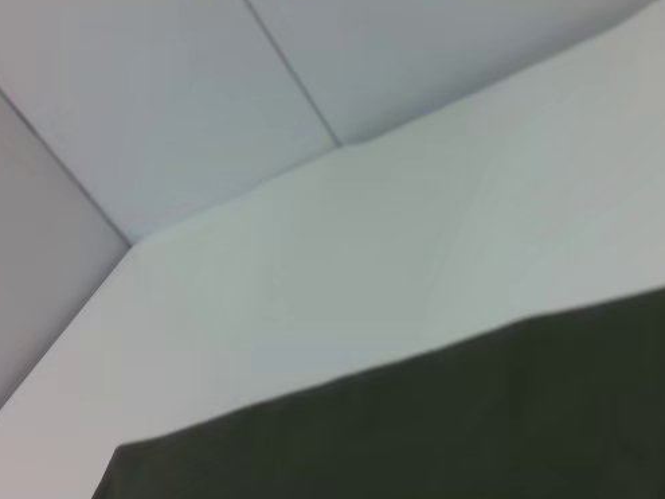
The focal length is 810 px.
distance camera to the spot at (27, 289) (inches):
41.4
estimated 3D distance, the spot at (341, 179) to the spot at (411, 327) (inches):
14.4
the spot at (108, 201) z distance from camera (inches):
45.4
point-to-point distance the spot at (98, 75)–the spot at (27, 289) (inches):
11.3
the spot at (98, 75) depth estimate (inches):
40.6
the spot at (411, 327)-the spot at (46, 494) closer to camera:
spot at (411, 327)
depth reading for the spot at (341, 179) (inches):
36.4
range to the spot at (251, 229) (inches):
38.1
